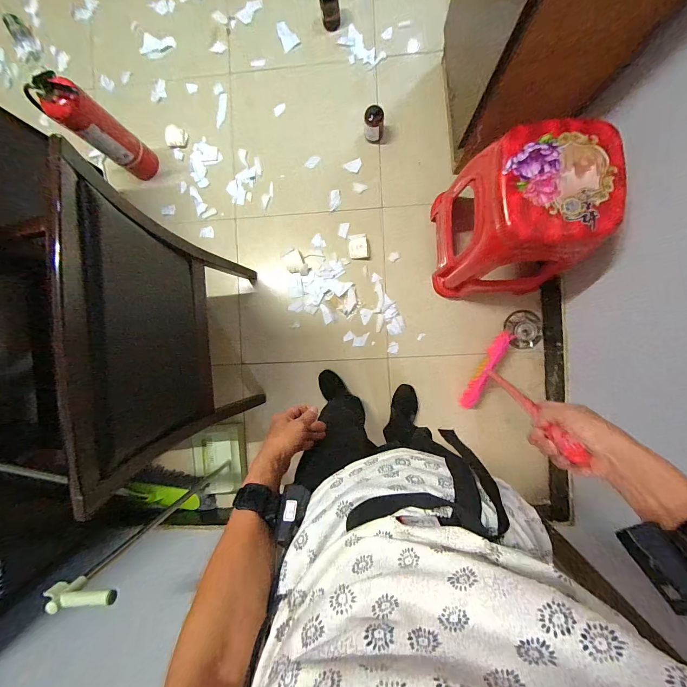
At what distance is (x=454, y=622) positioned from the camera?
21.6cm

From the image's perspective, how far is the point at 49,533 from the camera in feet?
3.056

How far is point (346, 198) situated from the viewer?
4.138 feet

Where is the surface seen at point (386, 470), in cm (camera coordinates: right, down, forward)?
(5.2, 15.2, 39.2)

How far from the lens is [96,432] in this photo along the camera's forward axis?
0.498 m

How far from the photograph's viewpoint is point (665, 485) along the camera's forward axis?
327 millimetres

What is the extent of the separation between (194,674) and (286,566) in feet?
0.349

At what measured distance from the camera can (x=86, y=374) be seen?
0.484 meters

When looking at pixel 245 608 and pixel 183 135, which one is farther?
pixel 183 135

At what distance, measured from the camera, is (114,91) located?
4.255 ft

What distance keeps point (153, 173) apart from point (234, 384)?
2.919ft

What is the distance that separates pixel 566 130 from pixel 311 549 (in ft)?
3.253

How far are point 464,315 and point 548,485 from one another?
68.0 centimetres

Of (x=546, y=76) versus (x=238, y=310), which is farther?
(x=238, y=310)

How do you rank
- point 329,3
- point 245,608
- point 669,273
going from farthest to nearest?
1. point 329,3
2. point 669,273
3. point 245,608

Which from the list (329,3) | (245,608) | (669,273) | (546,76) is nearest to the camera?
(245,608)

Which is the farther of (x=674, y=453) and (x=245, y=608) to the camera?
(x=674, y=453)

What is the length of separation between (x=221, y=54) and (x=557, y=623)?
177.7cm

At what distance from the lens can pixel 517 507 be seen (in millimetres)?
396

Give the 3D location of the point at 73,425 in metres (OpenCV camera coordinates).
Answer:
(-0.373, 0.113, 0.450)

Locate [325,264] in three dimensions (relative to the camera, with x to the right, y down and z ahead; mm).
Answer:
(-68, -308, 1262)

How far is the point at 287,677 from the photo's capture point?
0.637 ft

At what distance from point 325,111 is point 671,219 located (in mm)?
1138
